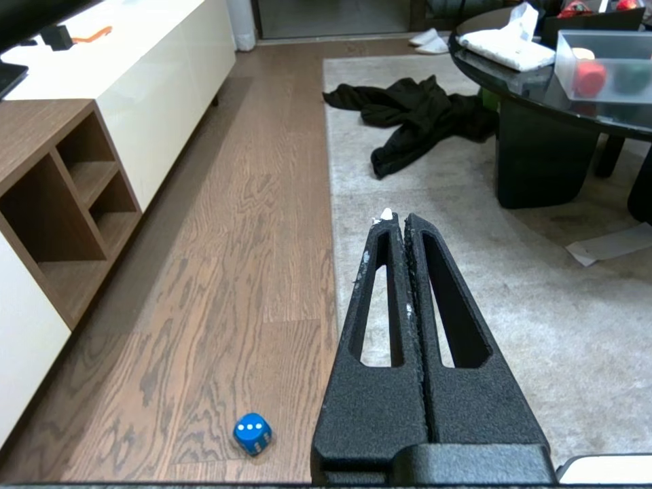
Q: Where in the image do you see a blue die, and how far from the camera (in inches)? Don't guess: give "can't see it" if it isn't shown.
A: (253, 433), 28.8 inches
